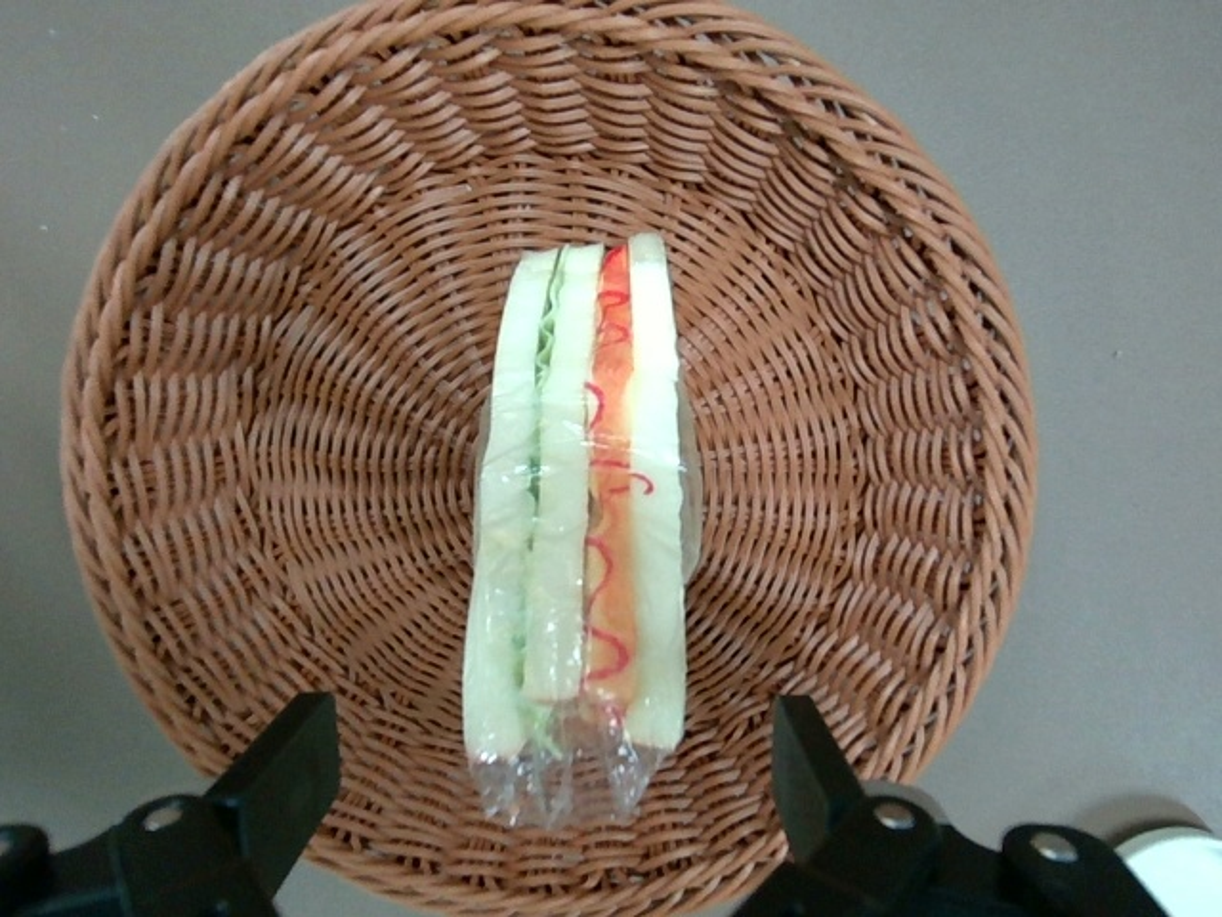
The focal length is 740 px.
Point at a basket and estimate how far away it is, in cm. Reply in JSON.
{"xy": [277, 373], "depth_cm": 25.8}
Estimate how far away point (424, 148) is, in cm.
23.4
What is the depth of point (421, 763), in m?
0.275
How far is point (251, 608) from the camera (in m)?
0.265
